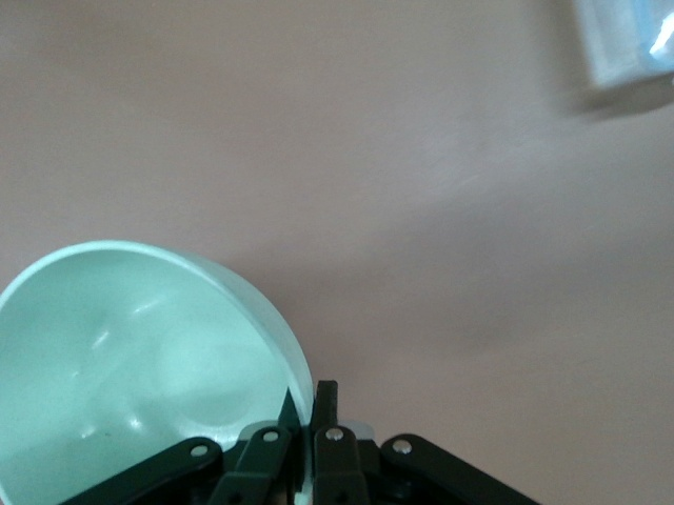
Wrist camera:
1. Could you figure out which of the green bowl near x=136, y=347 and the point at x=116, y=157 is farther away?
the point at x=116, y=157
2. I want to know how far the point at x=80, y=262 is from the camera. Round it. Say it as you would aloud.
fourteen centimetres
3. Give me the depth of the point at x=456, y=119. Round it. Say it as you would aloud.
thirty-seven centimetres
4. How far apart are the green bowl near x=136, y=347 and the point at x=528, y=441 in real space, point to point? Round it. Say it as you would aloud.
thirty-six centimetres
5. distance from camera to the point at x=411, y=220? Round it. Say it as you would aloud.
thirty-eight centimetres
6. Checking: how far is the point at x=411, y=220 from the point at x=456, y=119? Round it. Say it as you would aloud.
ten centimetres
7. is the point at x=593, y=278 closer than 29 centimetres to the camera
no
